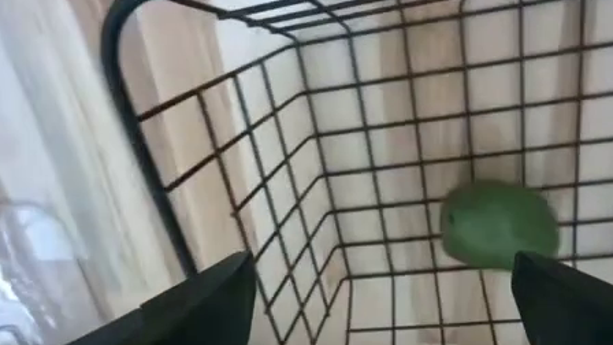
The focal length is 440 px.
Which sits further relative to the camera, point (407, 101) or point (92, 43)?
point (92, 43)

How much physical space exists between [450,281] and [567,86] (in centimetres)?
13.9

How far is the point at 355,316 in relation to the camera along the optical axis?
31.2cm

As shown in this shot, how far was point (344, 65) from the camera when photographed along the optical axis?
0.802ft

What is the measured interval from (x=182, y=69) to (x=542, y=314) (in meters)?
0.231

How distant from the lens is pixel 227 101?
10.49 inches

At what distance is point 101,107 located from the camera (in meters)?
0.283

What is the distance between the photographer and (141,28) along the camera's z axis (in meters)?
0.258

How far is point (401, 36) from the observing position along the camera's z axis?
23.3 cm

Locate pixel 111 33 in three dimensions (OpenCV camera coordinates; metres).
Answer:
(-0.052, -0.037, 0.125)

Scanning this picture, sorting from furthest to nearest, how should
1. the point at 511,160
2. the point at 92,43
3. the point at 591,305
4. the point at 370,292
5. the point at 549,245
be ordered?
the point at 370,292
the point at 92,43
the point at 511,160
the point at 549,245
the point at 591,305

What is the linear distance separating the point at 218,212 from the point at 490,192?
0.564 feet

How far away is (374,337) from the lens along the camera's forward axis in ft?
1.041

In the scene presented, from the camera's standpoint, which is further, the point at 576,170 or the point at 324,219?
the point at 324,219

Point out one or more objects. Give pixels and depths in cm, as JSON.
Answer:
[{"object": "green avocado", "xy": [501, 225], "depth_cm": 21.8}]

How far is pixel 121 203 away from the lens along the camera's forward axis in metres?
0.310

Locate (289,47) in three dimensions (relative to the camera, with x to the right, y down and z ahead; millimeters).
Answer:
(-9, -68, 246)

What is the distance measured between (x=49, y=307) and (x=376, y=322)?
0.852 feet
